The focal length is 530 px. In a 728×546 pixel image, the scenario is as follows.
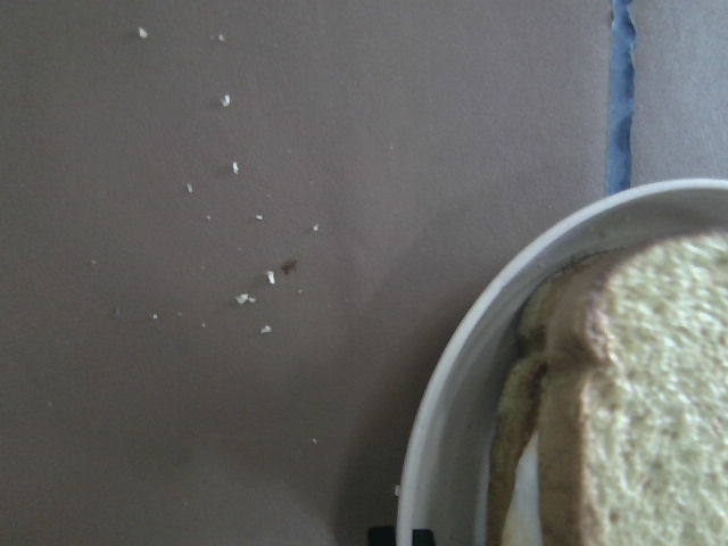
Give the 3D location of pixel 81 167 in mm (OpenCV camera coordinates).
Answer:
(-77, -29, 144)

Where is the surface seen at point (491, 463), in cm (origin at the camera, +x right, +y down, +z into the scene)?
(3.7, 5.5, 15.6)

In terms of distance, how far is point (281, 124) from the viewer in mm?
154

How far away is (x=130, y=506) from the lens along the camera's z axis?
0.489ft

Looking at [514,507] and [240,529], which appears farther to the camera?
[240,529]

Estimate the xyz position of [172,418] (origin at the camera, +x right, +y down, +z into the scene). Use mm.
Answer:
(-55, 40, 151)

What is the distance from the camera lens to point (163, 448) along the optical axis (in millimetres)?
150

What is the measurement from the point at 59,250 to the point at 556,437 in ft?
0.450

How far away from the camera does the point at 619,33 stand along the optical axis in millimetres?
177

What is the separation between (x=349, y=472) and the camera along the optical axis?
16.2 centimetres

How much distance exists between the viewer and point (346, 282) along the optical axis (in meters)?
0.160

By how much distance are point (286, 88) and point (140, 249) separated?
62 millimetres

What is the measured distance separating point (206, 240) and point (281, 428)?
0.059m

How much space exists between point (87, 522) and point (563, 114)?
18.9 cm

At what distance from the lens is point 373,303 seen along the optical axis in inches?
6.38

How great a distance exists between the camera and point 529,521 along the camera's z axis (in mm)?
127

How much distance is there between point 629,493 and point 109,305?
0.139m

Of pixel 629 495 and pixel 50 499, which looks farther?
pixel 50 499

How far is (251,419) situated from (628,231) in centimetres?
13.5

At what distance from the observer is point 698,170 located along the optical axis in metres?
0.185

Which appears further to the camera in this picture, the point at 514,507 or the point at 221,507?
the point at 221,507
